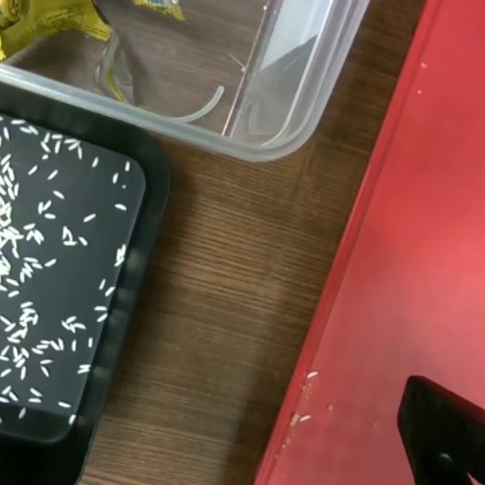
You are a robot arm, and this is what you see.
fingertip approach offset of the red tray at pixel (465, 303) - 149 mm
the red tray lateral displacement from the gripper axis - right by 165 mm
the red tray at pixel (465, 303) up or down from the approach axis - down
